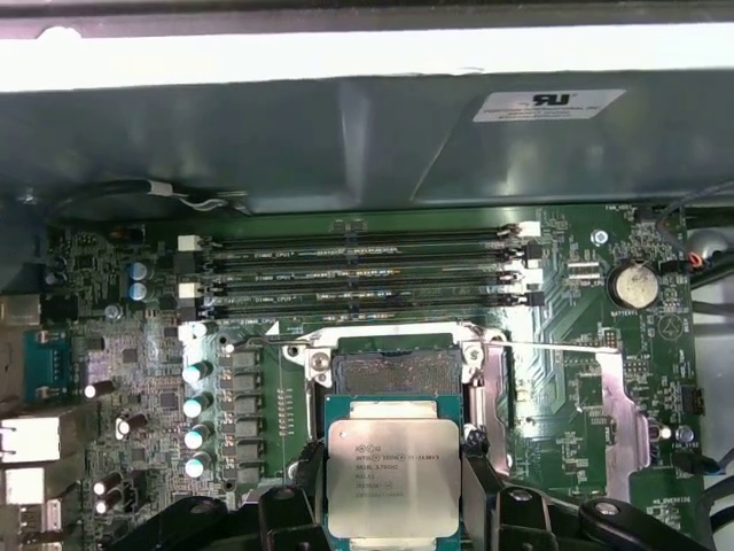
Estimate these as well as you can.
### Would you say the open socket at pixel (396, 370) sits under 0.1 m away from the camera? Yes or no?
no

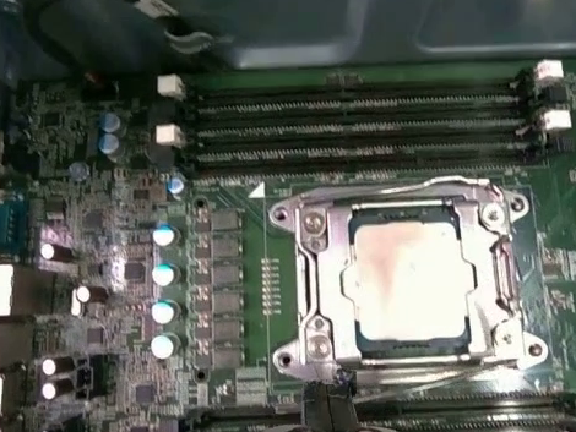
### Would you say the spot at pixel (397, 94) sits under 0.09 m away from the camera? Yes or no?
no

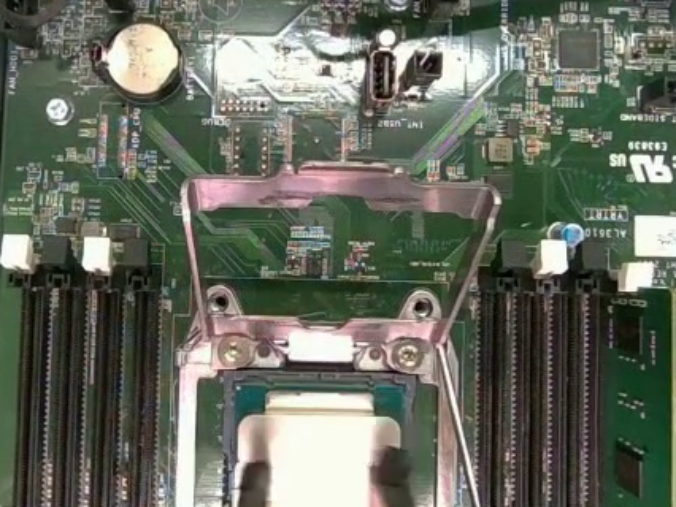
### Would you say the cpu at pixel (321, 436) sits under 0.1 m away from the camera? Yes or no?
no

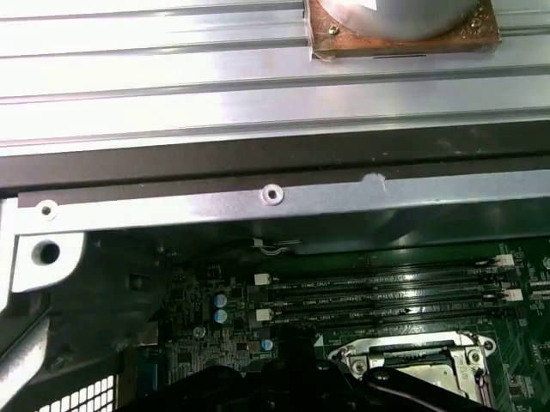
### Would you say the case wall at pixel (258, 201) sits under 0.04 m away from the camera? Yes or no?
no

